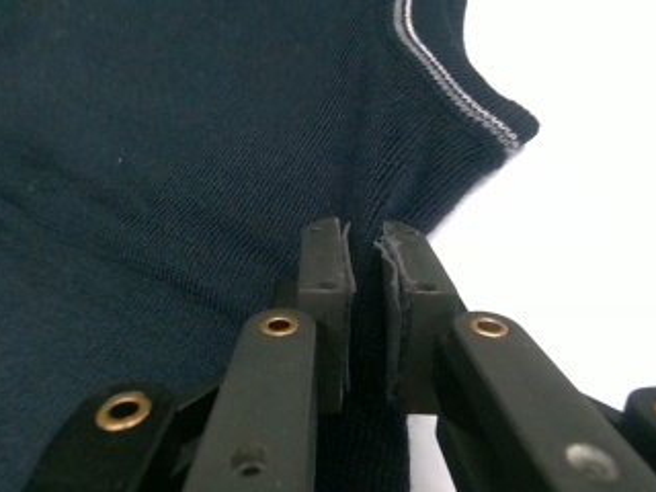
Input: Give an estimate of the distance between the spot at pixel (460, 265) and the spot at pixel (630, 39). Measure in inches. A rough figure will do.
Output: It comes to 6 in.
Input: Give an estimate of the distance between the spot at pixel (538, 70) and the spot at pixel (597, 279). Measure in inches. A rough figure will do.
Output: It comes to 4 in.
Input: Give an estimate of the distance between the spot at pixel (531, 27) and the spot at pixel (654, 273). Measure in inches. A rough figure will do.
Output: It comes to 5 in.
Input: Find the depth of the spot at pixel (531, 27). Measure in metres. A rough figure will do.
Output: 0.21 m from the camera.
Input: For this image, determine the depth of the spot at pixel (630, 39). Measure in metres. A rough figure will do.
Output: Roughly 0.20 m.
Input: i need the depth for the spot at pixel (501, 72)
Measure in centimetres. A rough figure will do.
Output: About 19 cm.
